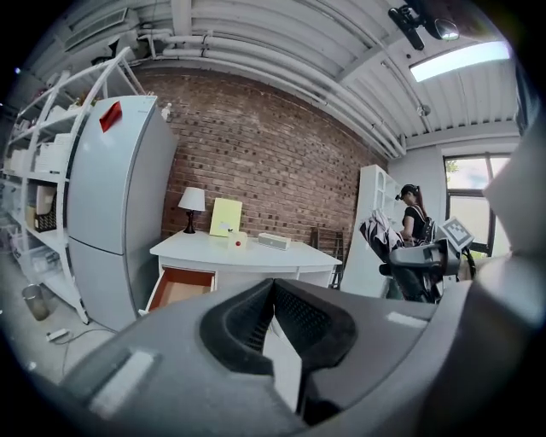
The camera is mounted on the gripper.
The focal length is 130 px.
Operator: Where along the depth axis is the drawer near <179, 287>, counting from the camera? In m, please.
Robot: 0.602
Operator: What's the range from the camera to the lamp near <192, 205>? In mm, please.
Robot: 866
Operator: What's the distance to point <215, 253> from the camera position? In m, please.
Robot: 0.675
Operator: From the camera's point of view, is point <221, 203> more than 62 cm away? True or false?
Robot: true
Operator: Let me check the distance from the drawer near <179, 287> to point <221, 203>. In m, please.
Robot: 0.712
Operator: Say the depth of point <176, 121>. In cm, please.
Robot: 89.0
